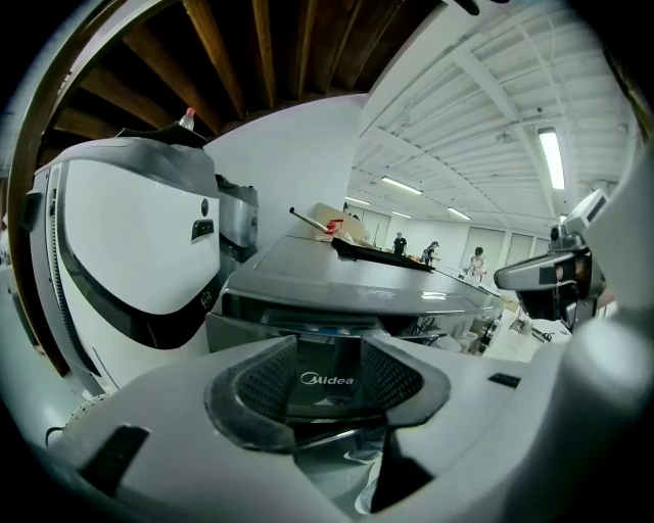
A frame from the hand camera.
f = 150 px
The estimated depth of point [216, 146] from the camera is 103.2 centimeters.
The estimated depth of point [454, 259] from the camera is 427.1 centimeters.
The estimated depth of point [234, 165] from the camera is 115.2 centimeters.
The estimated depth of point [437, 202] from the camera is 392.6 centimeters.
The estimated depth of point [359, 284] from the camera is 20.6 centimeters.
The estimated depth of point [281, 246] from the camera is 36.9 centimeters.
